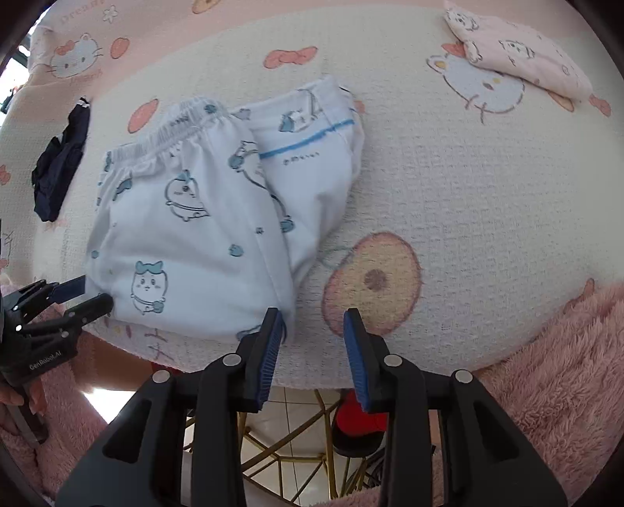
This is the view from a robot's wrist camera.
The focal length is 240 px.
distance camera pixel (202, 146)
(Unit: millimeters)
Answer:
Its depth is about 126 mm.
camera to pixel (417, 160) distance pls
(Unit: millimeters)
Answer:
The depth is 129 mm.
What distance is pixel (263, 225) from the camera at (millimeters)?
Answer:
116 mm from the camera.
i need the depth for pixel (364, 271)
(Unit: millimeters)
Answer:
I'd say 127 mm.
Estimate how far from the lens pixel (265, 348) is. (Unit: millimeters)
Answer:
Close to 84 mm.
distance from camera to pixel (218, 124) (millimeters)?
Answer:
Estimated at 127 mm.
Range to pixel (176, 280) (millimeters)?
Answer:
124 mm, roughly.
